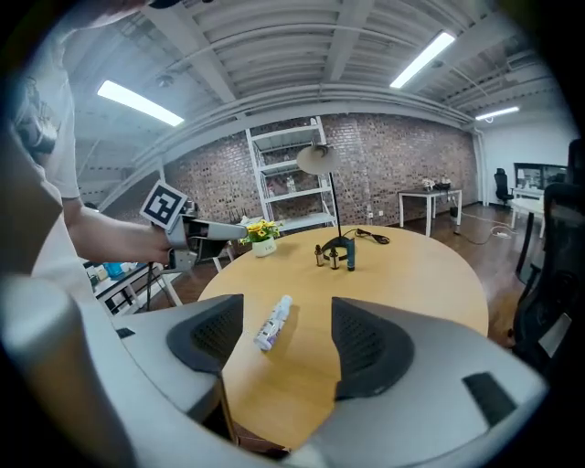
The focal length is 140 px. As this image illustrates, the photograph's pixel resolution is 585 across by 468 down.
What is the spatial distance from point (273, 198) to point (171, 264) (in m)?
1.672

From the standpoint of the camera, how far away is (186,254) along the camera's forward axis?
20.7cm

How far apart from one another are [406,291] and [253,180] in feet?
8.315

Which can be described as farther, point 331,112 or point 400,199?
point 400,199

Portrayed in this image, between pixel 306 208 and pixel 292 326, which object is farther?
pixel 306 208

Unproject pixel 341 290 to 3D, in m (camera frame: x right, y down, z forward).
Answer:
(0.147, 0.176, 0.358)

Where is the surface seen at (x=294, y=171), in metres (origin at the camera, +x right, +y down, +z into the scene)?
(0.089, -1.012, 2.333)

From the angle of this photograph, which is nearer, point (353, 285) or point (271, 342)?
point (271, 342)

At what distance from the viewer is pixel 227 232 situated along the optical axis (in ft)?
0.782

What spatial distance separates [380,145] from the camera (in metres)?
2.156

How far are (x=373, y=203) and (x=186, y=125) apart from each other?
11.809 feet

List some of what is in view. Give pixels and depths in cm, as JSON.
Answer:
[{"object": "bottle", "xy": [273, 323], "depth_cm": 26.2}]

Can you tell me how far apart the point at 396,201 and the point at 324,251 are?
9.092ft

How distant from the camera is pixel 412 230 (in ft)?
6.872

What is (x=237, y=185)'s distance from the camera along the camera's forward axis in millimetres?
2404

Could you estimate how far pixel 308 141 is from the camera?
215.3 centimetres

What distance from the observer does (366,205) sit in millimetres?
2430

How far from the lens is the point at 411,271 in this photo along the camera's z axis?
1.083ft
